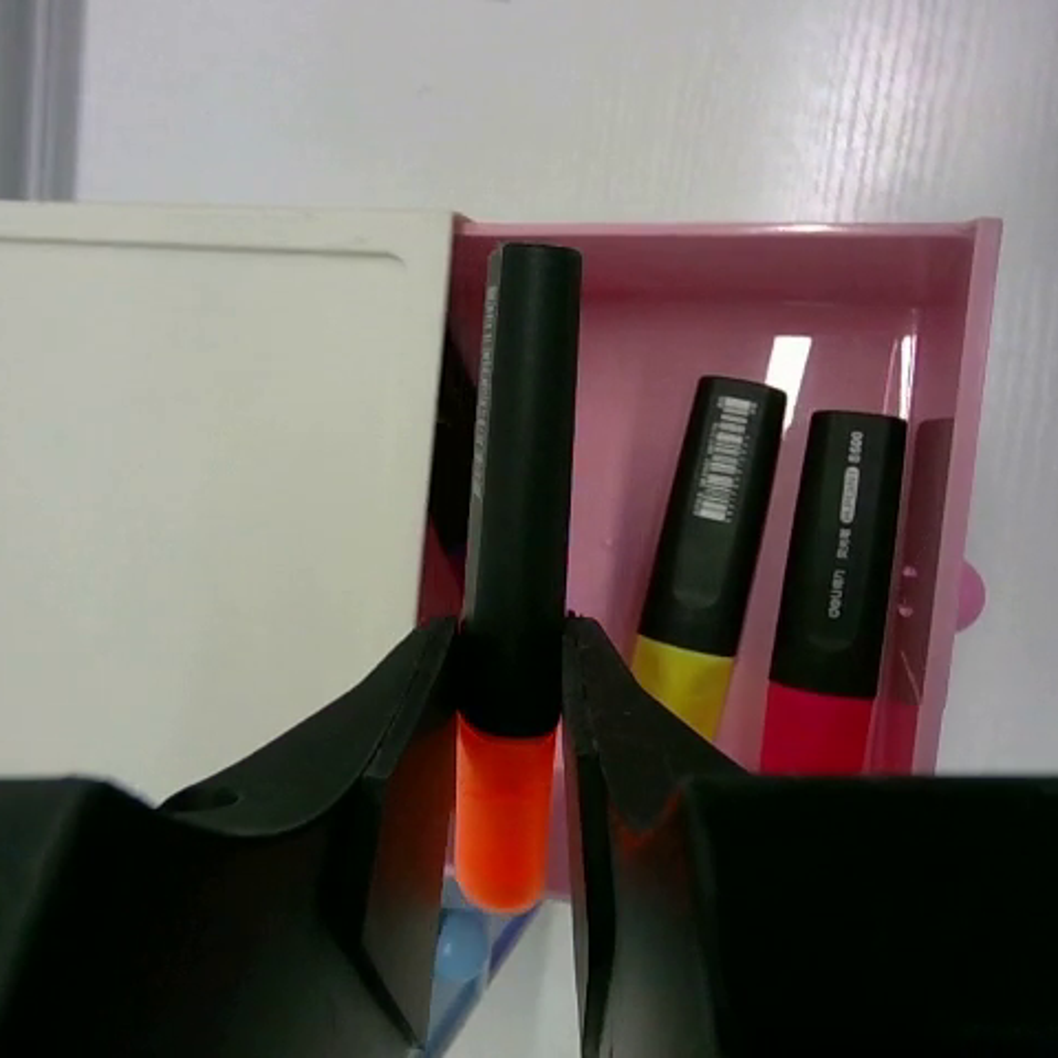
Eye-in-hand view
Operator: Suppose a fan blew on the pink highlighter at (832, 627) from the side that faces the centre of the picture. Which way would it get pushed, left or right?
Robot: Right
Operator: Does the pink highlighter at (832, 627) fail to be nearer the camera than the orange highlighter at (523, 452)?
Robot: Yes
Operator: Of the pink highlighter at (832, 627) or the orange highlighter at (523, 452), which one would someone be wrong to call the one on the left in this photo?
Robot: The pink highlighter
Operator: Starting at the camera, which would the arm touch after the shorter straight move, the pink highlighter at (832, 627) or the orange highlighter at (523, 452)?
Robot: The orange highlighter
